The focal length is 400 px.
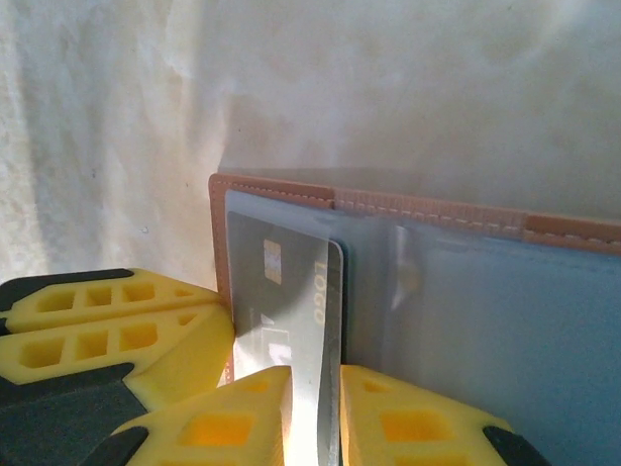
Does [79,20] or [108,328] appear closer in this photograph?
[108,328]

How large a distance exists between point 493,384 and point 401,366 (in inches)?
0.83

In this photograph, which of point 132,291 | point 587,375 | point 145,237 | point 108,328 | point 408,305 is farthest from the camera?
point 145,237

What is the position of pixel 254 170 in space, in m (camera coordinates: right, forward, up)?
(-0.017, 0.123, 0.019)

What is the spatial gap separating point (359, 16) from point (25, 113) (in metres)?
0.286

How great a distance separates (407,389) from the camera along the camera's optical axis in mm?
76

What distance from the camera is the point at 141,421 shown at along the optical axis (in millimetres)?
66

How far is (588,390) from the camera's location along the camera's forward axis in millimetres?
66

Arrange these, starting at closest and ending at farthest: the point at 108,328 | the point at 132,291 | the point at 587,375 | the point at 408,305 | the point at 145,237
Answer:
the point at 587,375 < the point at 408,305 < the point at 108,328 < the point at 132,291 < the point at 145,237

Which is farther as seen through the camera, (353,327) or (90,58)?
(90,58)

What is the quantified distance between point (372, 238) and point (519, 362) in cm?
3.8

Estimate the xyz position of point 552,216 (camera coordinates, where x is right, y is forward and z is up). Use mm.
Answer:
(43, 69, 3)

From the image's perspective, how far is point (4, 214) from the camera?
0.400m

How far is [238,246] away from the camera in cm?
12.4

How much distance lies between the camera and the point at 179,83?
0.465ft

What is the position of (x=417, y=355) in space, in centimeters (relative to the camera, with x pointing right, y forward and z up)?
(2.4, 8.8, -2.7)

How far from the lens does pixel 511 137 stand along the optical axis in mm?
73

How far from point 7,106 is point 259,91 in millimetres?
297

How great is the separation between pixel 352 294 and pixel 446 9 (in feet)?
0.208

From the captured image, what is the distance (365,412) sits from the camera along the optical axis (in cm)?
6.8

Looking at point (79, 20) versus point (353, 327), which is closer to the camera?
point (353, 327)

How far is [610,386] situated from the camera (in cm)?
6.4

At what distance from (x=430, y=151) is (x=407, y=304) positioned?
3.4 centimetres
